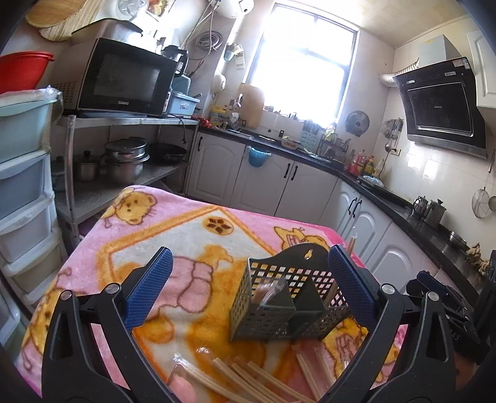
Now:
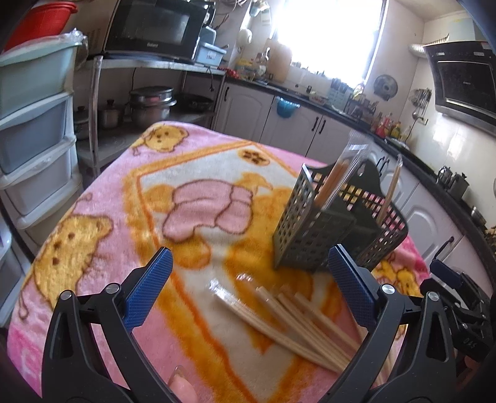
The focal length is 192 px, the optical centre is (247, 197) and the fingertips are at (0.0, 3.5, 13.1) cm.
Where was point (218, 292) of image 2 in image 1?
[181, 362]
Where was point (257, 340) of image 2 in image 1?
[215, 399]
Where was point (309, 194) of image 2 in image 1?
[249, 291]
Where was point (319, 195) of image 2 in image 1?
[257, 293]
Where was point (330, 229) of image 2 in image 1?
[273, 316]
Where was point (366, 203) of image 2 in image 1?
[317, 280]
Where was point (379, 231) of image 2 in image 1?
[325, 310]
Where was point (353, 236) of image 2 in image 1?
[298, 317]
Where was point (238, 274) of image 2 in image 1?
[197, 347]
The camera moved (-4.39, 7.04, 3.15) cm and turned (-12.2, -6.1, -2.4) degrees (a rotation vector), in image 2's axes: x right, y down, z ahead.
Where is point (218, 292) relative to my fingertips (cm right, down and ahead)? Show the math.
Same point in image 1: (181, 362)
Lens distortion: too large to triangulate
Estimated depth ≈ 19.2 cm
Right of the camera ≈ -3.2 cm
Down from the camera ≈ 10.4 cm
From the fingertips = (right, down, depth) - fingertips = (-3.2, 10.4, 19.2) - (0.0, 3.5, 13.1) = (-3.2, 6.9, 6.1) cm
Between the fingers? no
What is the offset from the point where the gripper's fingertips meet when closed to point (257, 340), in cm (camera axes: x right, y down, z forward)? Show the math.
Same point in image 1: (215, 399)
Lens distortion: too large to triangulate
Estimated depth ≈ 15.6 cm
Right of the camera ≈ 1.1 cm
Down from the camera ≈ 14.6 cm
From the fingertips = (right, down, depth) - fingertips = (1.1, 14.6, 15.6) - (0.0, 3.5, 13.1) = (1.1, 11.1, 2.5) cm
Between the fingers? no
